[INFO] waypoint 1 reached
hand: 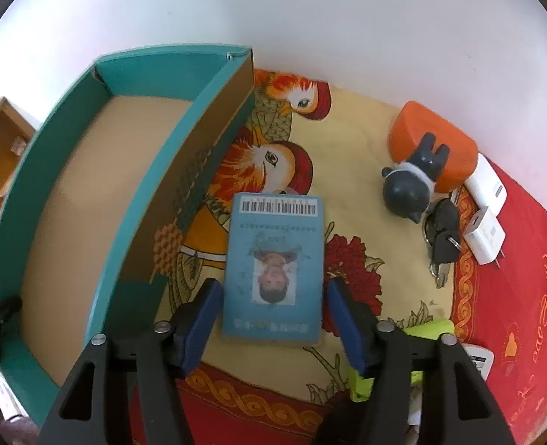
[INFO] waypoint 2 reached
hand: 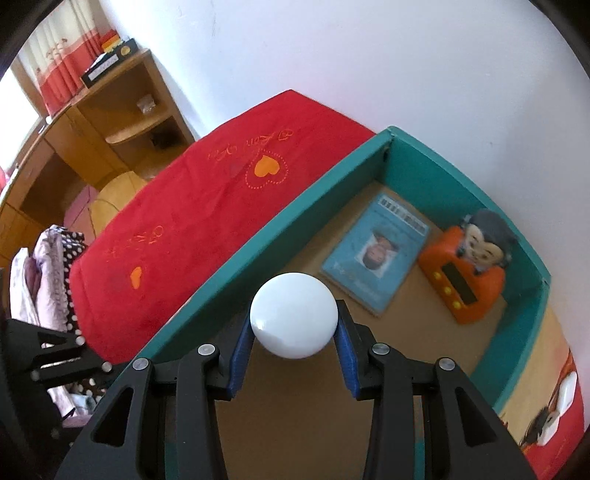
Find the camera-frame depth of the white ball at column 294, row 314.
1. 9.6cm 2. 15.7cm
1
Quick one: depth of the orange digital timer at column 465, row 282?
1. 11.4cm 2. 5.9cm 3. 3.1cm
1
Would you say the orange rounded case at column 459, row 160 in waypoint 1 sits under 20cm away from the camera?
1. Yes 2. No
1
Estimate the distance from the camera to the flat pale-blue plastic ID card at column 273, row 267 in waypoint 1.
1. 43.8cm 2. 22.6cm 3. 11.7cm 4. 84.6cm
3
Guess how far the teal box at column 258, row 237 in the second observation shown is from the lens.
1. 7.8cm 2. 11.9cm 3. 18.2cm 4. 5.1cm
2
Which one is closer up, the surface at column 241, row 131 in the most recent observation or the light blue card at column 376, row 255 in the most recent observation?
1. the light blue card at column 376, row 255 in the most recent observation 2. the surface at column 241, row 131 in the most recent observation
1
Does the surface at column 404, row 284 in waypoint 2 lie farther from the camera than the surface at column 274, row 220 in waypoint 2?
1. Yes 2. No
1
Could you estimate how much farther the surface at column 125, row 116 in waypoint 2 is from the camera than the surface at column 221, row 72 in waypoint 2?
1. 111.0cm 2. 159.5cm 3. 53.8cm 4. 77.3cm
3
